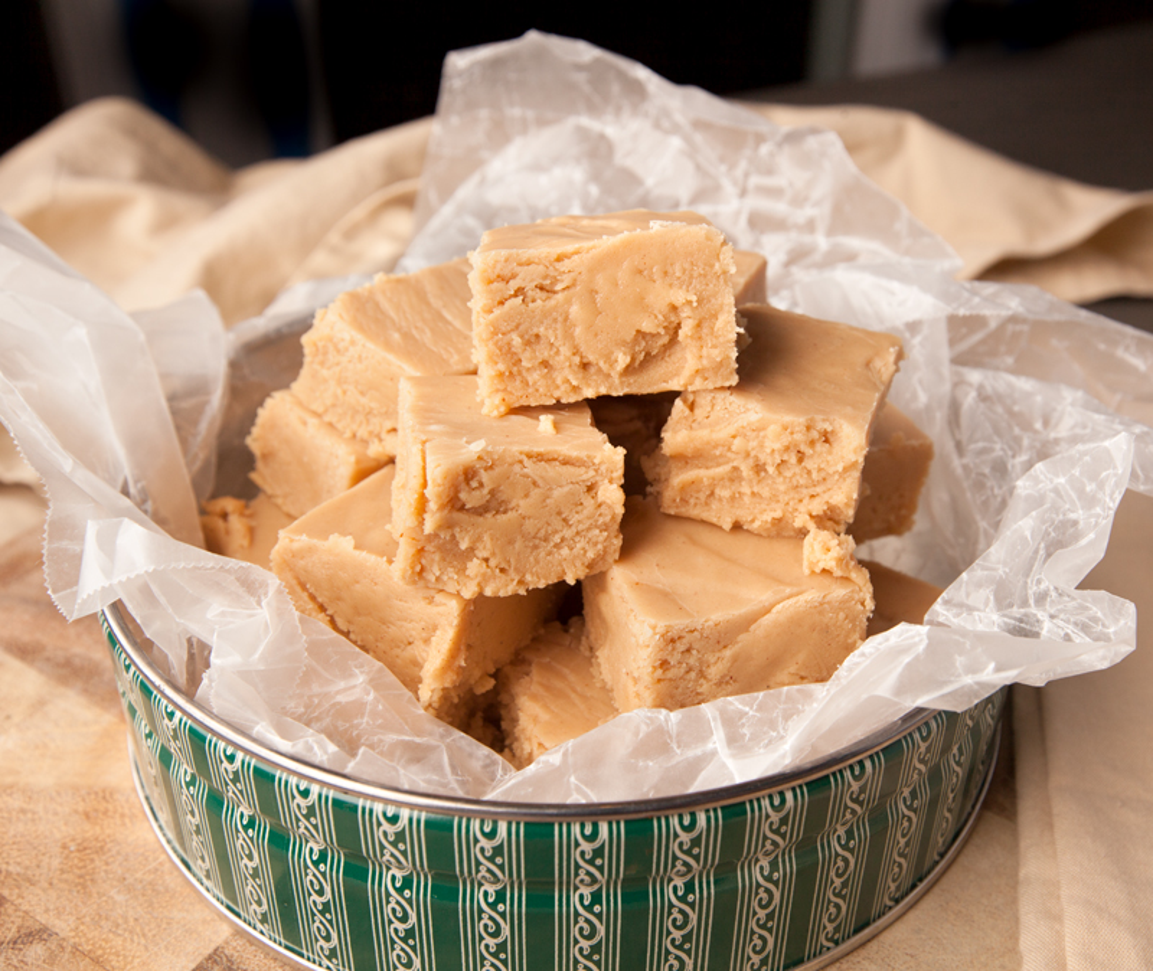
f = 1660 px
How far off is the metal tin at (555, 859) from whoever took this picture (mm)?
I'd estimate 276 millimeters.

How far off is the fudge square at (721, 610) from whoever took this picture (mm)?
I'd estimate 307 millimeters.

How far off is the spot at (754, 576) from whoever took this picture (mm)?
I'd estimate 317 millimeters.

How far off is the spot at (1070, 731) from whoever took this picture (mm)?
I'd estimate 346 millimeters.

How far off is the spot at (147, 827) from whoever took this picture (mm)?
I'd estimate 337 millimeters.

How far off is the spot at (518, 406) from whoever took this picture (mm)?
I'd estimate 324 millimeters.

